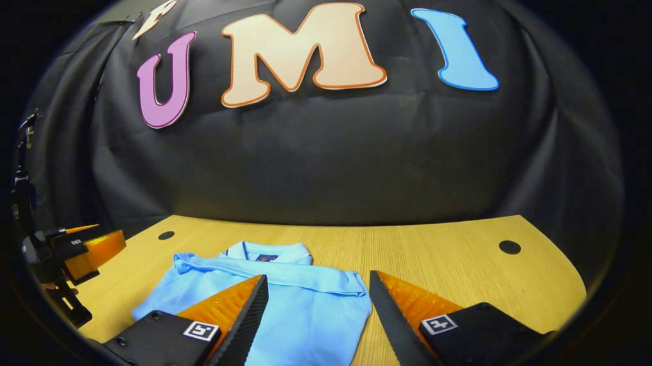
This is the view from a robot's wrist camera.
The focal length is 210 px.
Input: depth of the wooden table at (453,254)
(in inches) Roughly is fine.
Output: 12 inches.
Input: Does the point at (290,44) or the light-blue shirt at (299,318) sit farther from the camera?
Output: The point at (290,44).
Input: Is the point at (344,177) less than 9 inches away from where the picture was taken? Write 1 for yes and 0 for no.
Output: 0
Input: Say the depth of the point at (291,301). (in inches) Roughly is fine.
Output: 9 inches.
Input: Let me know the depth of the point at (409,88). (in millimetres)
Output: 350 millimetres.
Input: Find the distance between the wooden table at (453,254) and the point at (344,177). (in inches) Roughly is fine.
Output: 11 inches.
